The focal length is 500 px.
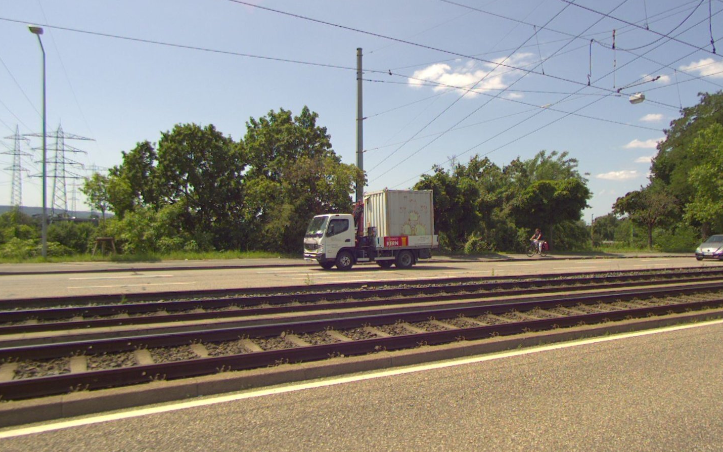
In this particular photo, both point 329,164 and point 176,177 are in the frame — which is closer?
point 329,164

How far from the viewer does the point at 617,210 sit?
42.7 metres

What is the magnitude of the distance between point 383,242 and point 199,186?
14.0 metres

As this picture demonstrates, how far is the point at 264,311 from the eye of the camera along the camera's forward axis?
26.7ft

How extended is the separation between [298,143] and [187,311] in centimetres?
2686

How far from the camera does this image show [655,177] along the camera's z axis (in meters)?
61.0

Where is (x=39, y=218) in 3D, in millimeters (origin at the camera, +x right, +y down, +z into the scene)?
(-13263, -318, 20514)

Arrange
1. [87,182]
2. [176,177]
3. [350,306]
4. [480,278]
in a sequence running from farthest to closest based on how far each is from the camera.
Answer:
[176,177] → [87,182] → [480,278] → [350,306]

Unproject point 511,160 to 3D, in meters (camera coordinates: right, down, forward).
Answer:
(10.66, -4.48, 35.22)

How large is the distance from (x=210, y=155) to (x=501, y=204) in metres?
20.5

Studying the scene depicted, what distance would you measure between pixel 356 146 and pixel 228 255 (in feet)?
31.4

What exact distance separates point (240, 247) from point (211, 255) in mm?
4482

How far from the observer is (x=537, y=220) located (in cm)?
3571

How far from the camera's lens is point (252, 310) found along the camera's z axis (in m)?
8.53

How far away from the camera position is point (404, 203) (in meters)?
21.1

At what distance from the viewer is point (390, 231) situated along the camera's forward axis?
21.0 metres

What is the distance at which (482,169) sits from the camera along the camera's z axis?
40985 mm

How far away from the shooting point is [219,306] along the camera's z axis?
9614 mm

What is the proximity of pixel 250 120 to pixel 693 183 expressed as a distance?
47562 millimetres

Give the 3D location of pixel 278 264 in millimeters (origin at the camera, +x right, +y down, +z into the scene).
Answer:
(-3503, 1543, 20997)

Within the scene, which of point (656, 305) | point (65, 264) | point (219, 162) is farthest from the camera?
point (219, 162)

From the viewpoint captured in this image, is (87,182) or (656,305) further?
(87,182)
